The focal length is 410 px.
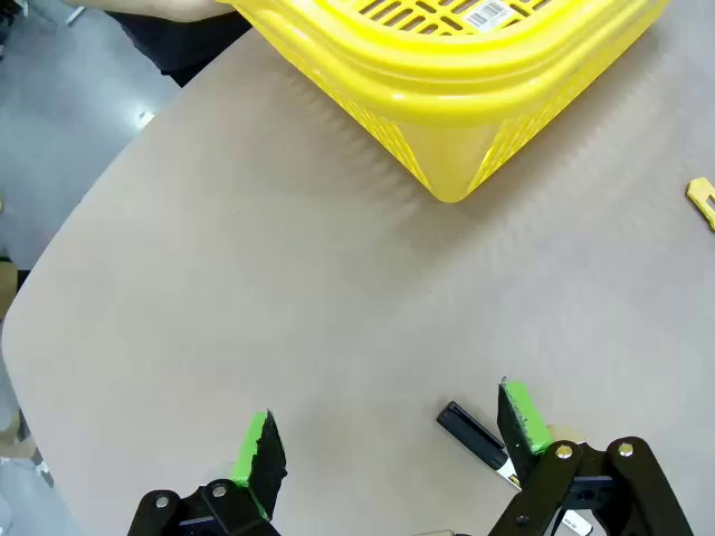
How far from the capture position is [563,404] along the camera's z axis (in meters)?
0.22

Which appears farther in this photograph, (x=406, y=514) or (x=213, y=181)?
(x=213, y=181)

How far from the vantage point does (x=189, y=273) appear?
0.918 feet

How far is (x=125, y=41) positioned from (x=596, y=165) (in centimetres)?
224.7

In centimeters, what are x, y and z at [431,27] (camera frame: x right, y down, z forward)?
(5.8, -18.7, 26.7)

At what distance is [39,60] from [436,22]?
9.784 feet

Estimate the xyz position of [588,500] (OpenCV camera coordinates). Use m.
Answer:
(0.059, 0.058, 0.079)

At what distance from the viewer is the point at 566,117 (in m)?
0.24

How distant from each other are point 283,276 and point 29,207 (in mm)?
2141

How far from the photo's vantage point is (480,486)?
0.718ft

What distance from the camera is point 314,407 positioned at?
9.74 inches

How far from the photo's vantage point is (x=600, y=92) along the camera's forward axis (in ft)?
0.78

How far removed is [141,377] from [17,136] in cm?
257.1

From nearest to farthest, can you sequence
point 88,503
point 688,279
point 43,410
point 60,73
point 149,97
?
point 688,279
point 88,503
point 43,410
point 149,97
point 60,73

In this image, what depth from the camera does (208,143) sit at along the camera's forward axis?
293 mm

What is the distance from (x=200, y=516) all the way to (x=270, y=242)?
0.672 ft

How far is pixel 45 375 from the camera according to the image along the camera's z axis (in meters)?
0.30

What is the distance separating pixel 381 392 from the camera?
0.24 meters

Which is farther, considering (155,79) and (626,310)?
(155,79)

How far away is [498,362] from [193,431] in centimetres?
21.5

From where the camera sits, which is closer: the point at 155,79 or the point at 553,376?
the point at 553,376

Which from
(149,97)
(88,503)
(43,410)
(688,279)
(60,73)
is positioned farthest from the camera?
(60,73)

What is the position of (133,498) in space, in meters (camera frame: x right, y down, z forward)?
(-0.186, 0.190, 0.266)
